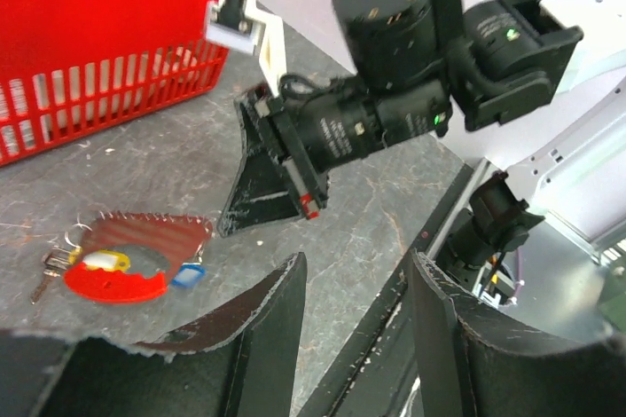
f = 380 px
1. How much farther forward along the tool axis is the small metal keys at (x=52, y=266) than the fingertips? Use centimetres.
The small metal keys at (x=52, y=266) lies ahead of the gripper tips, along the gripper axis, by 10.3 cm.
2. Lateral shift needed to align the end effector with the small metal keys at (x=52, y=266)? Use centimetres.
In the left-right direction, the small metal keys at (x=52, y=266) is displaced from the claw by 27.8 cm left.
